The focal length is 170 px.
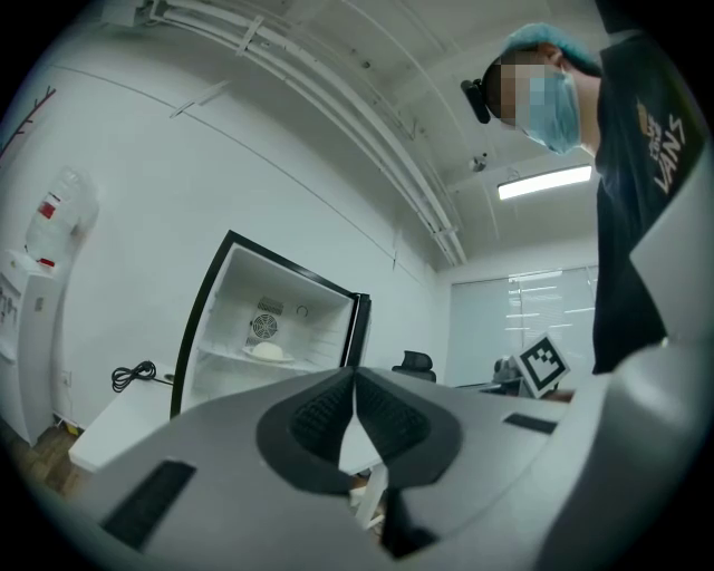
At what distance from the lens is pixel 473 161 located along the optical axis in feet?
4.185

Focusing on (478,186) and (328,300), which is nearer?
(328,300)

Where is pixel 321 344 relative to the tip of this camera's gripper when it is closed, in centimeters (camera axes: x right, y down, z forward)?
(-12.4, 14.9, 44.1)

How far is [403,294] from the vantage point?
81.28 inches

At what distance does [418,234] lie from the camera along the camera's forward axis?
8.455 feet

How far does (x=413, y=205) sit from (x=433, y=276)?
1448 mm

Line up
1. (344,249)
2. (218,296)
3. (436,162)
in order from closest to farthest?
(218,296), (344,249), (436,162)

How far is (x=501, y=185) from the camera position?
4.315 feet

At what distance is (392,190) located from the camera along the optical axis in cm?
217.0

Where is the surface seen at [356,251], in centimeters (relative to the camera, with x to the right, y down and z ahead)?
(0.4, -31.5, 156.3)

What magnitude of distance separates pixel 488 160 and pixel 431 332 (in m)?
2.635

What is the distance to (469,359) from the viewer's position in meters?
2.083

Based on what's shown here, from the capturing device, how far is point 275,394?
0.218ft

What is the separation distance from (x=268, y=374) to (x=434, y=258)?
3.147 meters

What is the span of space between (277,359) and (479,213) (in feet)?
10.811

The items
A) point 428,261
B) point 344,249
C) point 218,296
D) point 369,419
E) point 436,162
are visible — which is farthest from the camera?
point 428,261

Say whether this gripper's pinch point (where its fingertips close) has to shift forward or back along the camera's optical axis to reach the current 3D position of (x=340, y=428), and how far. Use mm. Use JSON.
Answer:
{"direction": "back", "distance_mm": 22}

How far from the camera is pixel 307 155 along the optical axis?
48.94 inches

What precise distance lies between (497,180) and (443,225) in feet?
3.176

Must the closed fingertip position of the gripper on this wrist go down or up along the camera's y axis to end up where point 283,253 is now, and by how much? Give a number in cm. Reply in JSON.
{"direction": "up", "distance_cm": 26.5}

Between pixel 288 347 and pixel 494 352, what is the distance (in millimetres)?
2642

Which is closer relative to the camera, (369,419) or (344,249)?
(369,419)

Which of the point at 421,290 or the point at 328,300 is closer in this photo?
the point at 328,300

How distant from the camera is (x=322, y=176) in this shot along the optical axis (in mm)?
1353

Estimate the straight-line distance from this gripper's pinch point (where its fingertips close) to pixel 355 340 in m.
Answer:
0.395

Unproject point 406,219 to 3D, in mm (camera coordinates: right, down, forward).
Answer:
(747, -974, 2341)

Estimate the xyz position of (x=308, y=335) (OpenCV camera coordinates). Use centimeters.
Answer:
(-18.3, 19.4, 62.2)
